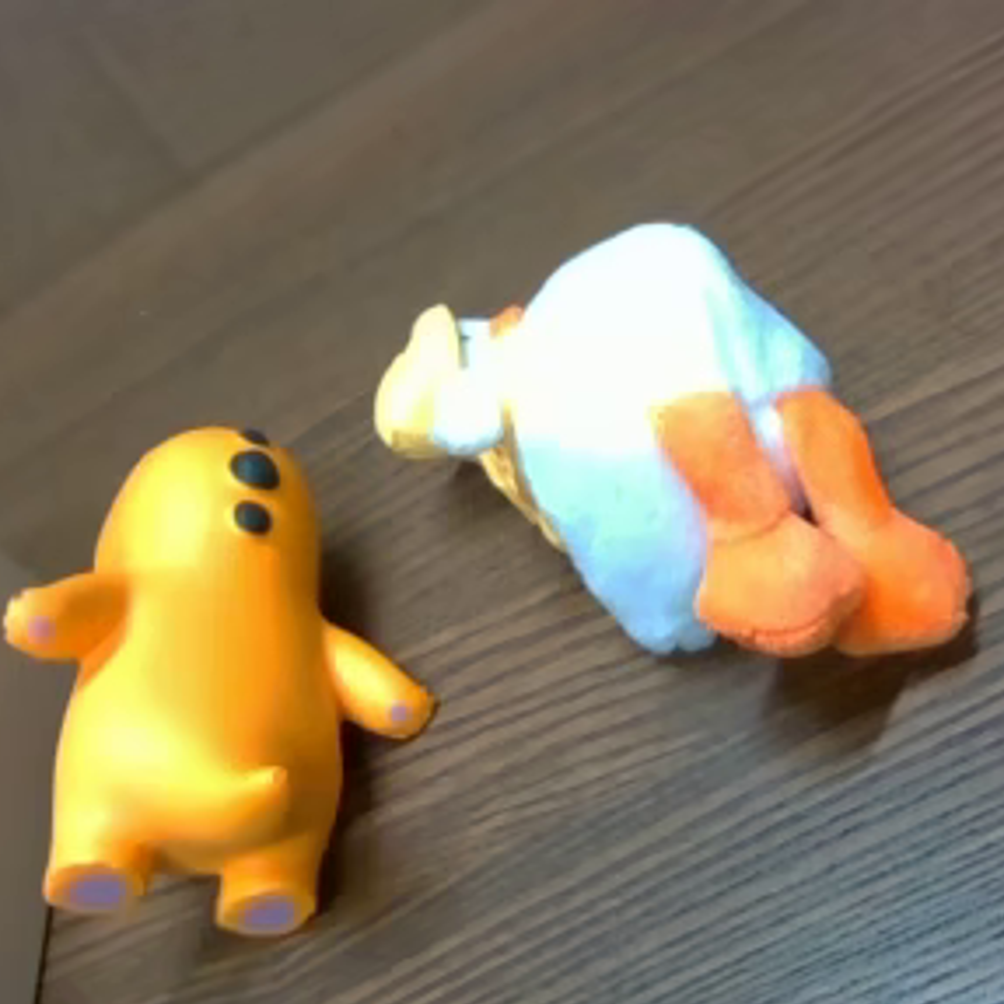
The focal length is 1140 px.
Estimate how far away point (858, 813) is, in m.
0.228
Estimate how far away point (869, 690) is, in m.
0.243
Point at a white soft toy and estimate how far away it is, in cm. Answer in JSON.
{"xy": [648, 418], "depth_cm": 22.6}
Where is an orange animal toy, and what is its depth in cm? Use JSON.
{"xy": [218, 676], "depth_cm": 25.6}
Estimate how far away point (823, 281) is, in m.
0.323
